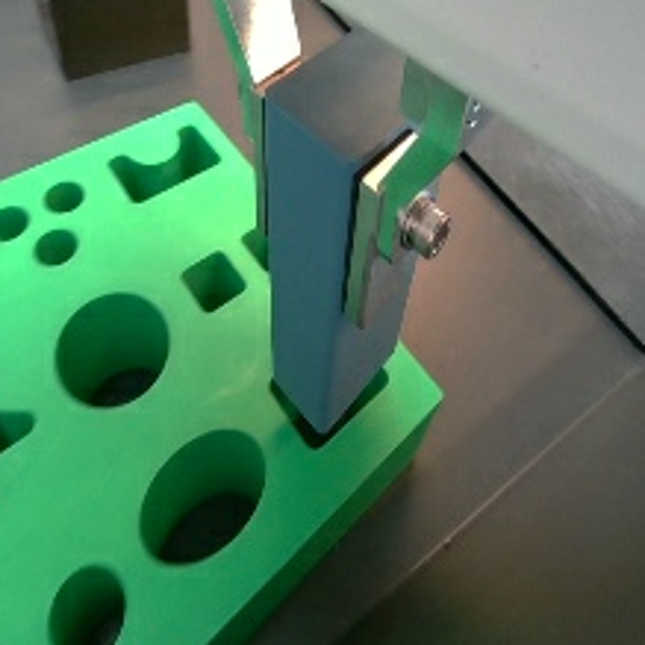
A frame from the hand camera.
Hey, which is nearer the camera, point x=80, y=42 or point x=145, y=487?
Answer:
Point x=145, y=487
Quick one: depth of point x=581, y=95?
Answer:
Roughly 6.4 centimeters
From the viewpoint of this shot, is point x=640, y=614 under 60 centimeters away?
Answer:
Yes
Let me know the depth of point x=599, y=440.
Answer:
Roughly 28.9 centimeters
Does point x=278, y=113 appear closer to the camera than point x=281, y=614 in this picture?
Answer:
Yes
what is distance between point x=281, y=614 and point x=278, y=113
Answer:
Roughly 17.2 centimeters
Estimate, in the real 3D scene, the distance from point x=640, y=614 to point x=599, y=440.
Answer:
Roughly 7.6 centimeters
